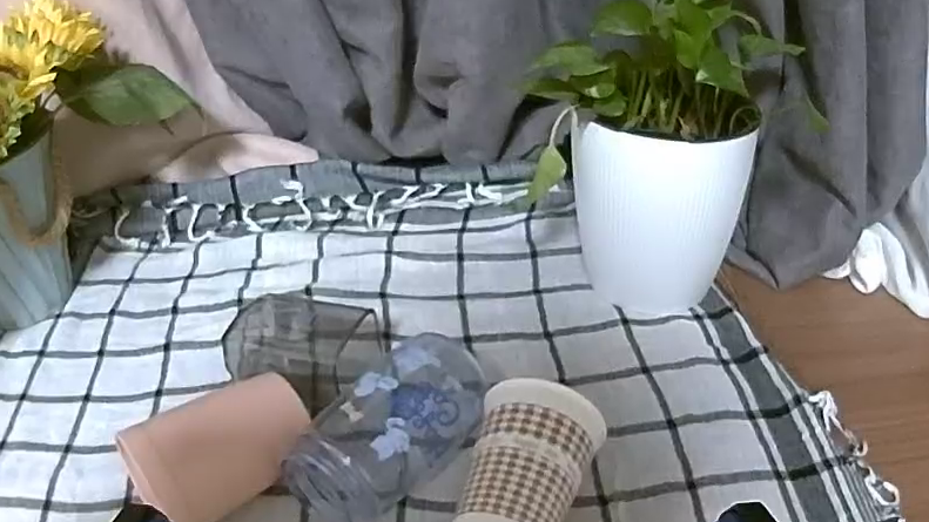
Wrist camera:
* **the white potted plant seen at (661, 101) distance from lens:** 491 millimetres
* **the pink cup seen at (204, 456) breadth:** 66 millimetres
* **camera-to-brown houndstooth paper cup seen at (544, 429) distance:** 375 millimetres
